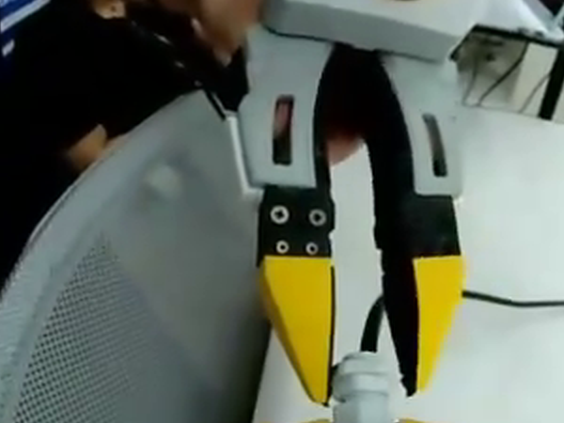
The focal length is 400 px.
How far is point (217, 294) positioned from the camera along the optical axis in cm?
31.9

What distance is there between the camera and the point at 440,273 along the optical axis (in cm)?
12.7

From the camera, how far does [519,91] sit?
5.801 ft

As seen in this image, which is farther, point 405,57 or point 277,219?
point 405,57

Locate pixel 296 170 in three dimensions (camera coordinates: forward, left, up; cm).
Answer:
(12.8, -0.4, 1.3)

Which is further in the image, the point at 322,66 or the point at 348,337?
the point at 348,337

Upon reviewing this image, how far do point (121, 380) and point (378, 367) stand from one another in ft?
0.650

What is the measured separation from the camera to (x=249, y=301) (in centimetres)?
34.4

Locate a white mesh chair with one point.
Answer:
(70,386)

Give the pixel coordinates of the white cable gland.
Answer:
[367, 405]

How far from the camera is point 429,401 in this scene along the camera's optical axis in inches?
10.51

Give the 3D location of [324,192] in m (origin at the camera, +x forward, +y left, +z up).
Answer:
(0.127, -0.013, 0.006)

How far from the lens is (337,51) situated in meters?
0.145

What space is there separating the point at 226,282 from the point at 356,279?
117 millimetres

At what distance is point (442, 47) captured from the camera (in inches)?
5.32

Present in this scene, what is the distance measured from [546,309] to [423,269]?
0.919ft

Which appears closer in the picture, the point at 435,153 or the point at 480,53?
the point at 435,153

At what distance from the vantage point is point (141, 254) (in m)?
0.269

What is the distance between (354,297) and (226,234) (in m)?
0.124
